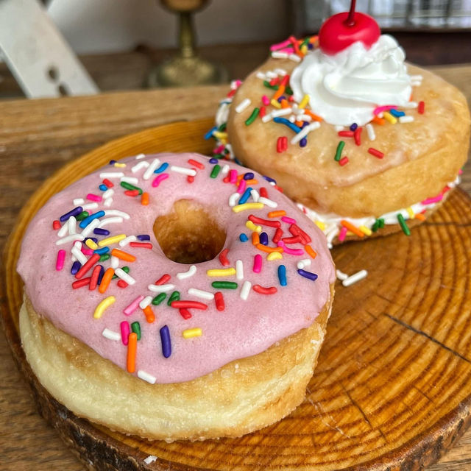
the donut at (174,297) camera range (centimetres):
25.3
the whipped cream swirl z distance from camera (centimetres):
32.6
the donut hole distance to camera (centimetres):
30.5
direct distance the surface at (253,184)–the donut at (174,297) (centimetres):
6.2
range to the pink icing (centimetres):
26.6
